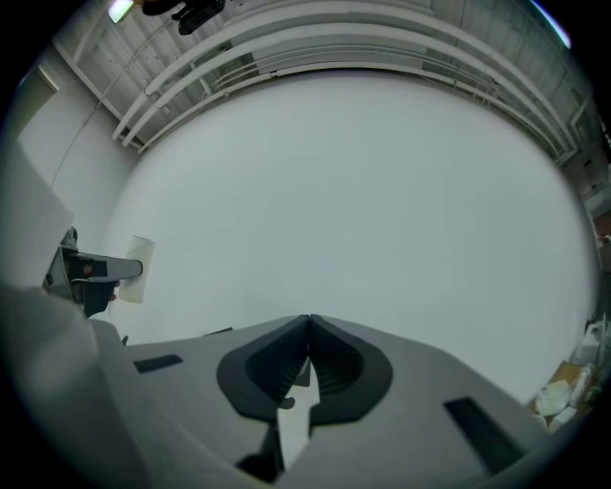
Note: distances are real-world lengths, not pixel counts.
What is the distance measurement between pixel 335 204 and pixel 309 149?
0.232 m

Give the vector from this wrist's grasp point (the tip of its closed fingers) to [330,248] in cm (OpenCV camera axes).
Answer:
(5.5, -4.2, 18.4)

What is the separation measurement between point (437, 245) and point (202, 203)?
680 mm

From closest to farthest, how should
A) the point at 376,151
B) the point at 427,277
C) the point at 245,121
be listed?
the point at 427,277 → the point at 376,151 → the point at 245,121

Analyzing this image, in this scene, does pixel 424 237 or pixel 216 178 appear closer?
pixel 424 237

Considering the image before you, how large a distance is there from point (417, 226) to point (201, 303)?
54.2 cm

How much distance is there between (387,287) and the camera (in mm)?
248

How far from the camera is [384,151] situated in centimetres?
36.0

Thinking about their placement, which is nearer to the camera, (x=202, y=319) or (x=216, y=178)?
(x=202, y=319)

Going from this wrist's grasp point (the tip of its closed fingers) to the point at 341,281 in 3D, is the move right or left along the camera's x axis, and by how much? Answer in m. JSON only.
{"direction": "right", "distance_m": 0.072}

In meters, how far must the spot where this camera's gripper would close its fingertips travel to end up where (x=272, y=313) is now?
0.192

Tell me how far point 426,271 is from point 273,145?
0.583 meters

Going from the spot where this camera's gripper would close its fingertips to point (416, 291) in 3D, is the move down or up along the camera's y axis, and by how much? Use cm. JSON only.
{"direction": "down", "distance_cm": 4.2}

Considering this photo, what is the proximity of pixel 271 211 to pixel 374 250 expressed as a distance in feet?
0.837

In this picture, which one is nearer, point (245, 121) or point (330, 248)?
point (330, 248)

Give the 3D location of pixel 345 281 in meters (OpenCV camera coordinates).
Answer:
(0.073, 0.072, 0.265)

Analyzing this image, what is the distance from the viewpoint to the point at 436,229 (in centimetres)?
26.3

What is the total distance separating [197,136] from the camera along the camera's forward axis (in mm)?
674

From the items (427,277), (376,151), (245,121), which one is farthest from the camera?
(245,121)

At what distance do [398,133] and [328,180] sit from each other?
0.347 m

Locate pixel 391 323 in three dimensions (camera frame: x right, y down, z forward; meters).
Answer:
(0.160, 0.151, 0.228)

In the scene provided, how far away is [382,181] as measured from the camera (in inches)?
12.83

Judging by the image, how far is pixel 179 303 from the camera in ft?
1.014

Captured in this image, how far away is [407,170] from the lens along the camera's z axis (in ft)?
1.068

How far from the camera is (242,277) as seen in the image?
30.3 centimetres

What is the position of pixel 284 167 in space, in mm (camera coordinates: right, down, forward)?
(-69, -227, 399)

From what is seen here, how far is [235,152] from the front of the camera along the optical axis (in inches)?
19.13
